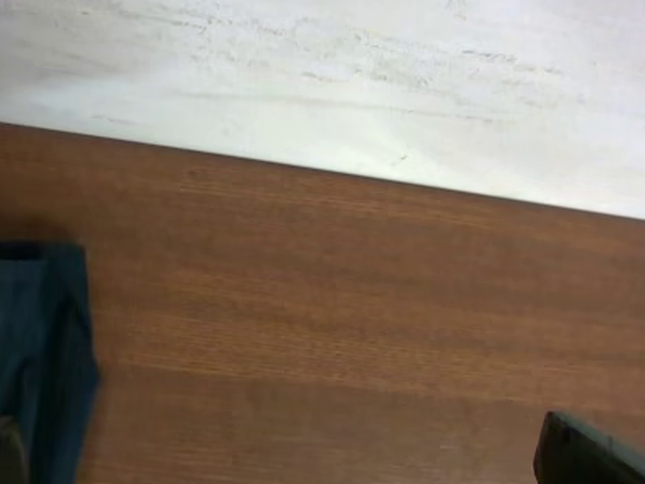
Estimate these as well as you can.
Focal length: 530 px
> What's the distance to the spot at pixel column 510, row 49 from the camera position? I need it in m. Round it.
The spot at pixel column 510, row 49 sits about 0.25 m away.
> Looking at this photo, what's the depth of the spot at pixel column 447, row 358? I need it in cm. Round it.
Looks like 37 cm.
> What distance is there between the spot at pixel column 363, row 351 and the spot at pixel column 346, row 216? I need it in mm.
They're about 95 mm apart.
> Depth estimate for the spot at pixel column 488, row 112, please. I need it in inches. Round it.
12 in, roughly.
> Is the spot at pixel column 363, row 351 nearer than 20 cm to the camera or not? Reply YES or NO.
NO
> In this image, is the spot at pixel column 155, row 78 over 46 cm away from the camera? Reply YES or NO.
NO
